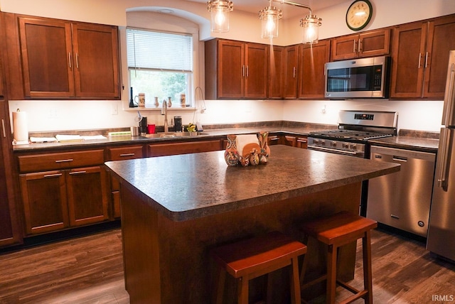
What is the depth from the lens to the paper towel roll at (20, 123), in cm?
316.8
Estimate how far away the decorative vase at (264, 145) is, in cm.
216.2
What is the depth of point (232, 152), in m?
2.068
